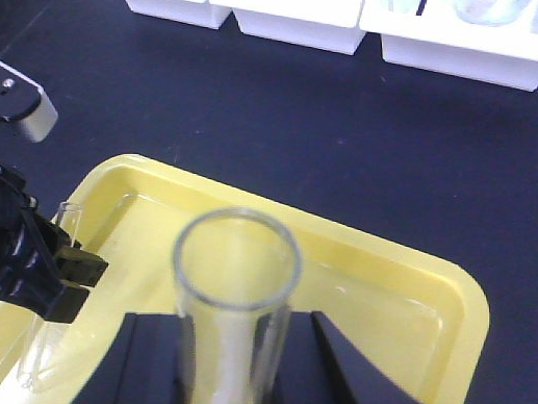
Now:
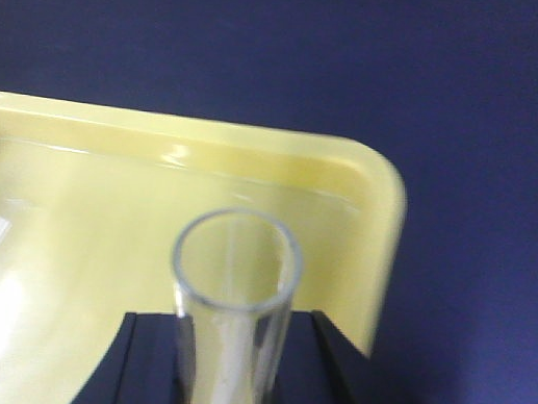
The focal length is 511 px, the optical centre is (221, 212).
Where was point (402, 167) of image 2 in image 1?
[487, 294]
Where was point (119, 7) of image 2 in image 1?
[255, 113]
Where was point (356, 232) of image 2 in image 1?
[443, 340]
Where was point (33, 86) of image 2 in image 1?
[171, 159]
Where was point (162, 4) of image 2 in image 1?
[293, 118]
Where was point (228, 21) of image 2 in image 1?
[347, 143]
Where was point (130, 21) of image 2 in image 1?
[263, 125]
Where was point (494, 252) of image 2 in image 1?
out of view
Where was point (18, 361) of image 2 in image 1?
hidden
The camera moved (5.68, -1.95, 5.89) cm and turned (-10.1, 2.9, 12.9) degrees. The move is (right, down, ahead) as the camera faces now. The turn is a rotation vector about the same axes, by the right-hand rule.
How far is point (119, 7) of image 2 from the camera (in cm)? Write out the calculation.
In image 1: (255, 113)
Lens distortion: small
With the camera's turn undone = (255, 113) rotated by (10.1, -2.9, -12.9) degrees = (196, 14)
Shift in x = 196 − 119 = 77 px
Pixels from centre = 196 − 221 = -25 px
Depth = (focal length × move right − pixels from centre × move ahead) ÷ shift = (511 × 5.68 − (-25) × 5.89) ÷ 77 = (2902.48 − (-147.25)) ÷ 77 = 3049.73 ÷ 77 = 39.6 cm
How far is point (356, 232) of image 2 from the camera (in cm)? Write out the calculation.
In image 1: (443, 340)
Lens distortion: small
With the camera's turn undone = (443, 340) rotated by (10.1, -2.9, -12.9) degrees = (421, 199)
Shift in x = 421 − 356 = 65 px
Pixels from centre = 421 − 221 = 200 px
Depth = (focal length × move right − pixels from centre × move ahead) ÷ shift = (511 × 5.68 − 200 × 5.89) ÷ 65 = (2902.48 − 1178) ÷ 65 = 1724.48 ÷ 65 = 26.5 cm
